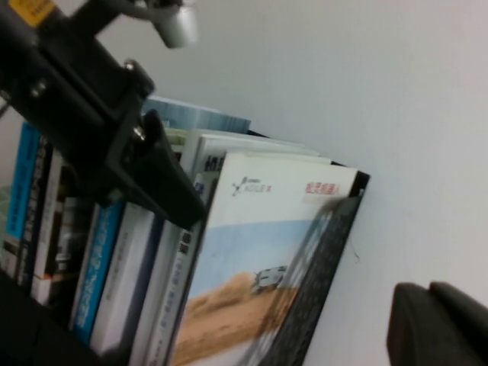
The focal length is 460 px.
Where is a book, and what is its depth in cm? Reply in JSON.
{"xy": [134, 252], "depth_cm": 37.3}
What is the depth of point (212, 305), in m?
0.406
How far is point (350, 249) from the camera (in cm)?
54.7
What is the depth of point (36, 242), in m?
0.435
